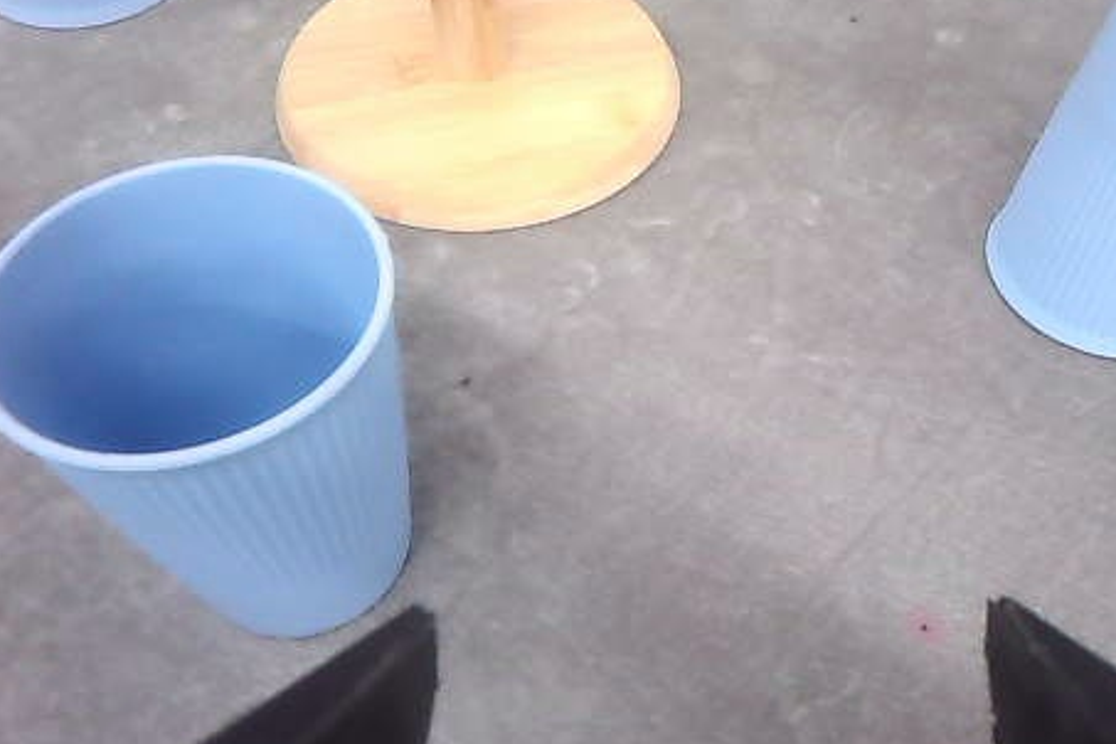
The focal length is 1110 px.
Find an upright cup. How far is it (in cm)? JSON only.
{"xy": [200, 380], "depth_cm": 28.9}
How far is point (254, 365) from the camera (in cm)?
29.4
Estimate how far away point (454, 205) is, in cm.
38.7
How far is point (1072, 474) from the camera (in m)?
0.343
